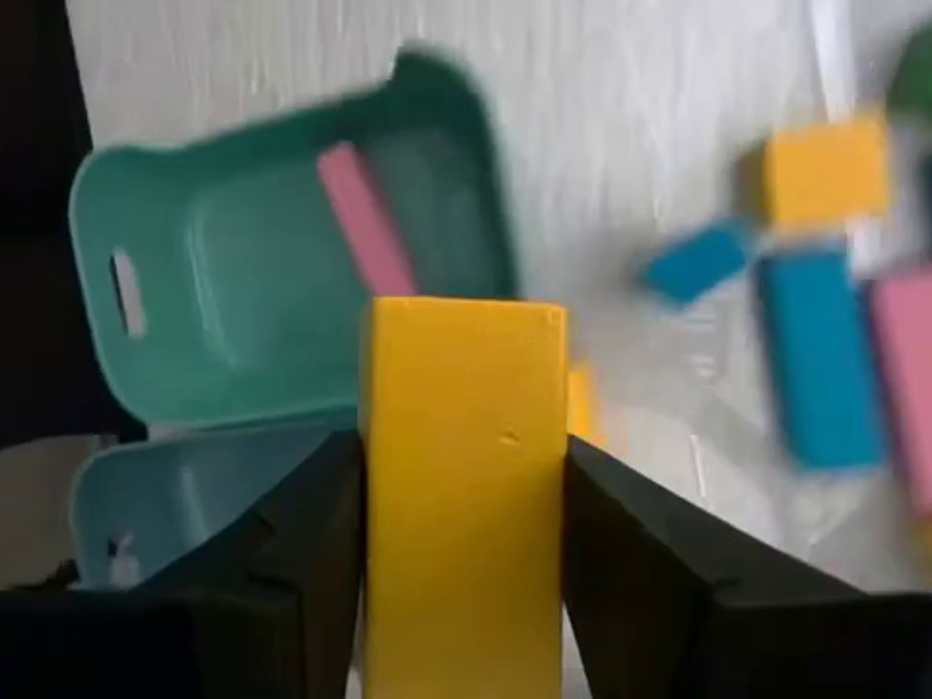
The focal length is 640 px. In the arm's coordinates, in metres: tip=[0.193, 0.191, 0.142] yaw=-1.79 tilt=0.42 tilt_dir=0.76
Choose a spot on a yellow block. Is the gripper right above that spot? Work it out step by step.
Yellow block: pixel (461, 484)
Going straight down, the gripper lands at: (461, 457)
Offset right in the image: about 0.006 m
Offset up in the image: about 0.002 m
Image right, in the arm's axes = (cos(yaw), sin(yaw)) = (cos(-1.79), sin(-1.79)) = (-0.217, -0.976)
Image up, in the arm's axes = (-sin(yaw), cos(yaw)) = (0.976, -0.217)
Move = offset right * image right + offset up * image up = 0.006 * (-0.217, -0.976) + 0.002 * (0.976, -0.217) = (0.001, -0.006) m
Goal = tip + move = (0.193, 0.191) + (0.001, -0.006) = (0.194, 0.185) m
Length of the move = sqrt(0.001^2 + (-0.006)^2) = 0.006 m
Lined up (within 0.02 m)? 0.006 < 0.02, so yes
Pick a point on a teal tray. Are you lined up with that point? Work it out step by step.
Teal tray: pixel (230, 272)
Going straight down, the gripper lands at: (461, 457)
Offset right in the image: about -0.142 m
Offset up in the image: about 0.030 m
Image right, in the arm's axes = (cos(yaw), sin(yaw)) = (cos(-1.79), sin(-1.79)) = (-0.217, -0.976)
Image up, in the arm's axes = (-sin(yaw), cos(yaw)) = (0.976, -0.217)
Move = offset right * image right + offset up * image up = -0.142 * (-0.217, -0.976) + 0.030 * (0.976, -0.217) = (0.060, 0.132) m
Goal = tip + move = (0.193, 0.191) + (0.060, 0.132) = (0.253, 0.323) m
Length of the move = sqrt(0.060^2 + 0.132^2) = 0.145 m
Lined up (within 0.02 m)? 0.145 >= 0.02, so no
